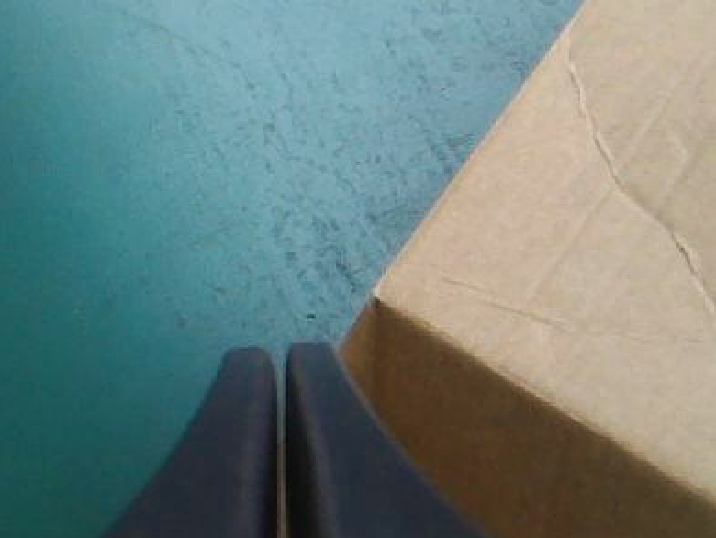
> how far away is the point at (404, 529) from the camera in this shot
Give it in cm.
7.8cm
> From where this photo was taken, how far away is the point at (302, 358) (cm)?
11.2cm
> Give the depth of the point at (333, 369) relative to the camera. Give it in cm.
10.8cm
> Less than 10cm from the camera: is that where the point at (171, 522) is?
Yes
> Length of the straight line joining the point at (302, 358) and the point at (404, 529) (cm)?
3.7cm
